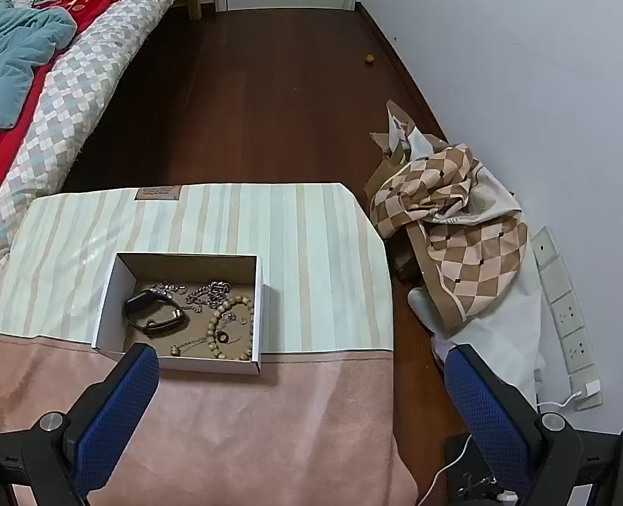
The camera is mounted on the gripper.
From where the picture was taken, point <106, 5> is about 88.1 centimeters away.
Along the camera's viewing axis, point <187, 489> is 30.4 centimeters out.
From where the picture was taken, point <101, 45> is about 73.6 centimeters away.
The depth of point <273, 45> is 161.5 centimeters.
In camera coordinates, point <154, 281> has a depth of 42.5 centimeters.
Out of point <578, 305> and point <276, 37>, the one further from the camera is point <276, 37>.
